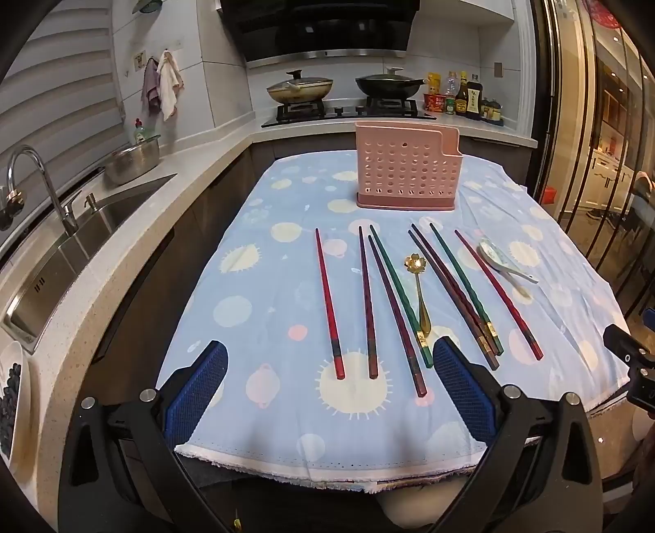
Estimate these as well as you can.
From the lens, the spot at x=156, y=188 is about 52 cm away.
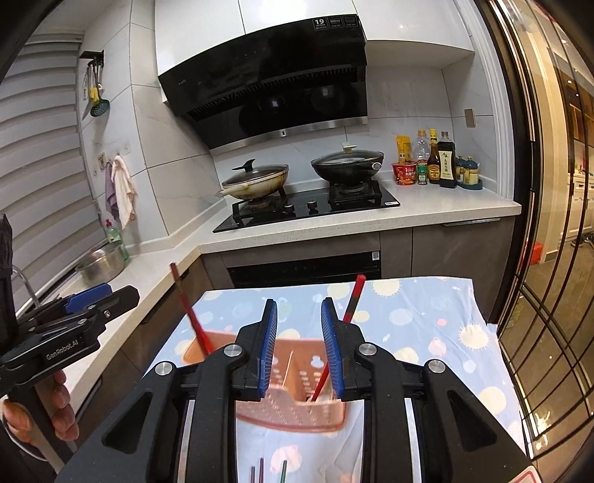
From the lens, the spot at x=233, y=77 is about 74 cm away.
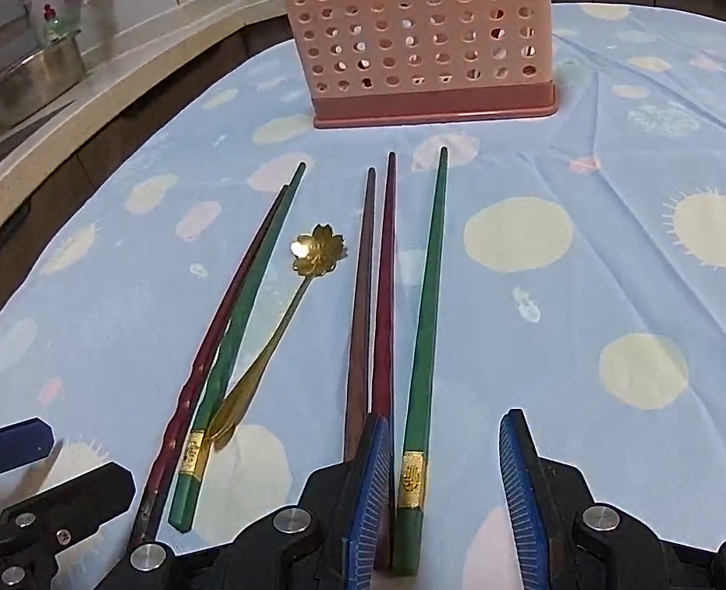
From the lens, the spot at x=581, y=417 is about 14 cm away.
